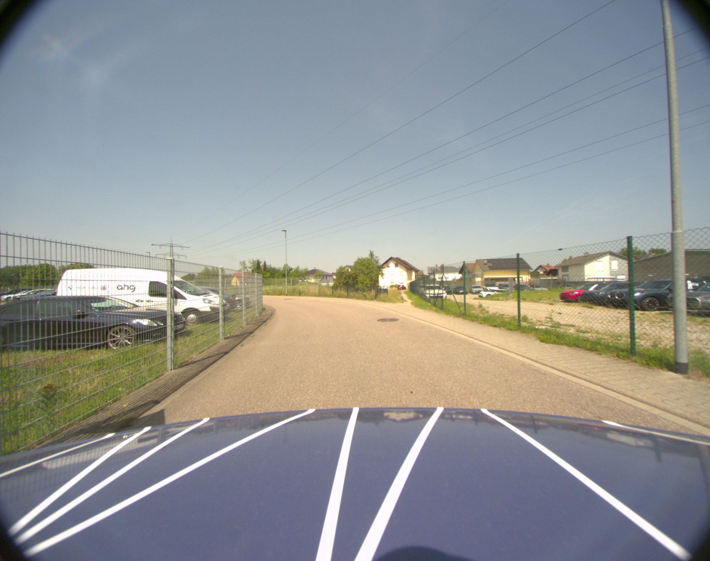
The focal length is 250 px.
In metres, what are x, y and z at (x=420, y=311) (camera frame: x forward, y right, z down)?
(12.53, 3.20, 1.40)

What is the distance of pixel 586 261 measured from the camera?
167 ft

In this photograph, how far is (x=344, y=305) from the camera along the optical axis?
57.3 feet

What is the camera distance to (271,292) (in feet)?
101

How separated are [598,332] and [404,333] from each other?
23.9 ft

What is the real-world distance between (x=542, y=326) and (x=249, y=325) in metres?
12.1

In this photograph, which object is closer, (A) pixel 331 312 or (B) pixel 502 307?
(A) pixel 331 312

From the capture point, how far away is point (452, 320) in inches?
375

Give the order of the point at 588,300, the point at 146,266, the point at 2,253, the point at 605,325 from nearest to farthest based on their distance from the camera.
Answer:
the point at 2,253
the point at 146,266
the point at 605,325
the point at 588,300

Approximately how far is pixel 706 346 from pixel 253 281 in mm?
15135

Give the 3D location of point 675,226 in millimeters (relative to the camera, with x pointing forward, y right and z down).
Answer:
(3467, 4444, -787)

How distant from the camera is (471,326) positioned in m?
8.24

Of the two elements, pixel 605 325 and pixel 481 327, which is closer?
pixel 481 327

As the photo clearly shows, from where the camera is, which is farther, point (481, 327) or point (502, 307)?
point (502, 307)

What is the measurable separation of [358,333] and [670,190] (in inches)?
279

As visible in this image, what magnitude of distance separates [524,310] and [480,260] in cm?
4792

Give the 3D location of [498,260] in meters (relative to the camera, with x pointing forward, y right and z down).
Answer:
(57.08, 32.58, -5.23)

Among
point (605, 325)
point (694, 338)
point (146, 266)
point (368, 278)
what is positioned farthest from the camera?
point (368, 278)

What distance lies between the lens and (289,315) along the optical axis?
43.5 feet

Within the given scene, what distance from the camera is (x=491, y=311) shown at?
15.1 metres

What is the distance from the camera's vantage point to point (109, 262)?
11.1 feet

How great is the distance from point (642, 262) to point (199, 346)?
180 feet

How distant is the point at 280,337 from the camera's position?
8.17m
